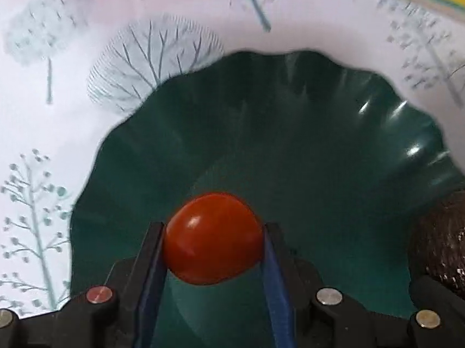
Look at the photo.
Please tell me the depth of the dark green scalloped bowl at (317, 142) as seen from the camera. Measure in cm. approx. 19.8 cm
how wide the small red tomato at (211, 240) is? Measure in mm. approx. 34 mm
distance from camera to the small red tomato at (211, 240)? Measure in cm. approx. 10.2 cm
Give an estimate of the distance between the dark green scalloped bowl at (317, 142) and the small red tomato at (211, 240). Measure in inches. approx. 4.8 in
